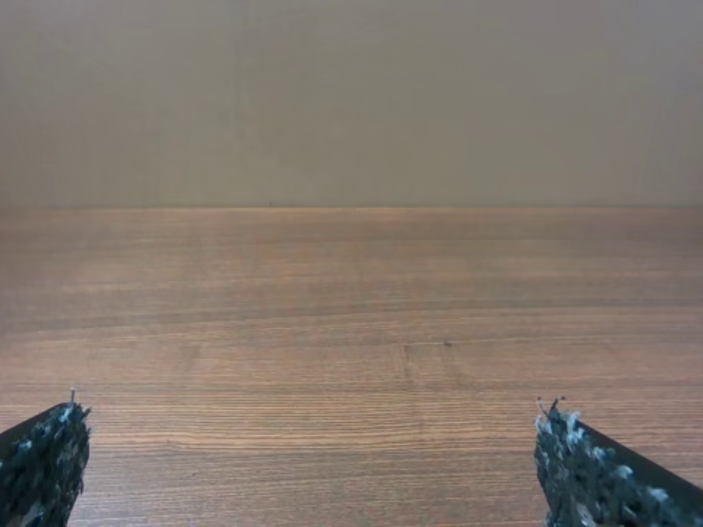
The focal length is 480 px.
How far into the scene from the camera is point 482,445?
0.30 m

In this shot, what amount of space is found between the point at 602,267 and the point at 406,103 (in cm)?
28.6

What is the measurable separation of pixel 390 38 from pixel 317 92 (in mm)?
102

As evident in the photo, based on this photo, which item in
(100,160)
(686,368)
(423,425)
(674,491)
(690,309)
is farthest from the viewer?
(100,160)

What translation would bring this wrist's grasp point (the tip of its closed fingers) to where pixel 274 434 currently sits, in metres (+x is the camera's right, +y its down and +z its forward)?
(-0.043, 0.076, 0.209)

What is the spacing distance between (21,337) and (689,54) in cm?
75.7

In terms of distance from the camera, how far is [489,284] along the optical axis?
475 millimetres

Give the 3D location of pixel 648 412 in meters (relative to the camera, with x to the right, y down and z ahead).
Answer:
(0.204, 0.103, 0.339)

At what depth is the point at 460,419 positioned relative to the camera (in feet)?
1.06

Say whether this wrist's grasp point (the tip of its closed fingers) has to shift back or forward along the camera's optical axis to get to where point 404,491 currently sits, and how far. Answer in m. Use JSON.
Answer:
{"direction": "forward", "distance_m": 0.179}

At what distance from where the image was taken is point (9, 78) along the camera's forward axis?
52.0cm

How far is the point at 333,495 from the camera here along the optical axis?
269mm

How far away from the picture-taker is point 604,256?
1.753 feet

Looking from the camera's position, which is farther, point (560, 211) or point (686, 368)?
point (560, 211)

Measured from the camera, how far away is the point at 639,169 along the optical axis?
642 mm

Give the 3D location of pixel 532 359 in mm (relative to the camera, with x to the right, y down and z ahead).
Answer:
(141, 75, 382)

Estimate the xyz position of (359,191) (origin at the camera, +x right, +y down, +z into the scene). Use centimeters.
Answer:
(0.9, -9.5, 62.8)

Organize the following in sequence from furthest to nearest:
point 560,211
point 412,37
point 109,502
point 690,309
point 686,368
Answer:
point 560,211 → point 412,37 → point 690,309 → point 686,368 → point 109,502

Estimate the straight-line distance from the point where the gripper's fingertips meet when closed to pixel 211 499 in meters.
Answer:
0.21

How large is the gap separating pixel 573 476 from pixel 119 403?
31.2 cm

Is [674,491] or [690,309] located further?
[690,309]

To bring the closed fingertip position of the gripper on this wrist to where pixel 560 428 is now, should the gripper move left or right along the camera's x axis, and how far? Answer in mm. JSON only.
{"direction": "right", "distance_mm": 47}

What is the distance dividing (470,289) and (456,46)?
28.5 cm

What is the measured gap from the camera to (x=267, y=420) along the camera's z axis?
31.4 centimetres

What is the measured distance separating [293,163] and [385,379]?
34.2 centimetres

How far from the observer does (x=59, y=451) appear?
0.08 metres

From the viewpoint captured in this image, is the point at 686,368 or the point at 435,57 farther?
the point at 435,57
